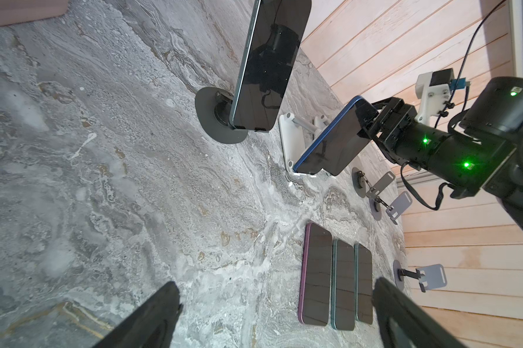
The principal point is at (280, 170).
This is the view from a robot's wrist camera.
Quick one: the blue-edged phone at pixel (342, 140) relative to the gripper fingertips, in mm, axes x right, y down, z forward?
(113, -110, 236)
